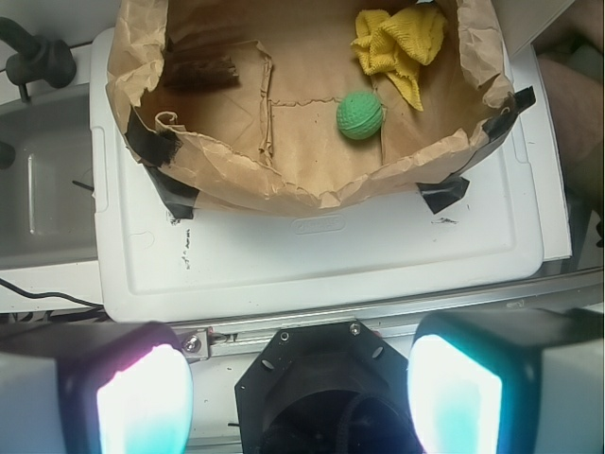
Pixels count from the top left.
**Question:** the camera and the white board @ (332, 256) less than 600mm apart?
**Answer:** Yes.

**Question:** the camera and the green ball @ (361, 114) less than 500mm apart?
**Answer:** Yes.

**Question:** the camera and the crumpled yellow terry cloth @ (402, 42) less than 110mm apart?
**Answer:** No.

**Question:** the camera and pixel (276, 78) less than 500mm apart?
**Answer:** Yes.

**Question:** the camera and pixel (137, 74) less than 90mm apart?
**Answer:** No.

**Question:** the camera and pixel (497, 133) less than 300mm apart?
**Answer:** Yes.

